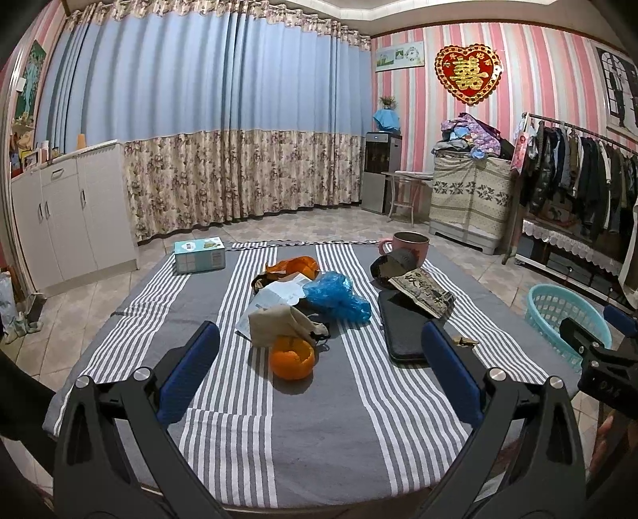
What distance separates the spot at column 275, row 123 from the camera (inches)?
92.0

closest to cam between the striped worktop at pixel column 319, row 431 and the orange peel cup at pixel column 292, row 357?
striped worktop

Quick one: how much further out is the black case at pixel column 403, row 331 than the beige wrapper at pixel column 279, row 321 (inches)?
2.0

